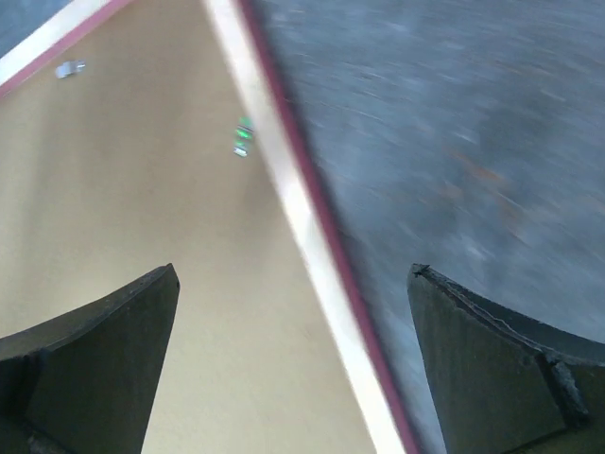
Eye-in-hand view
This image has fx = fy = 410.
[INFO] which nearer the point at <219, 148> vs the point at <482, 241>: The point at <482, 241>.
[INFO] which nearer the point at <465, 51> vs the point at <216, 413>: The point at <465, 51>.
[INFO] which nearer the point at <196, 181> vs the point at <458, 436>: The point at <458, 436>.
[INFO] measured depth of the point at <83, 78>: 272 mm.
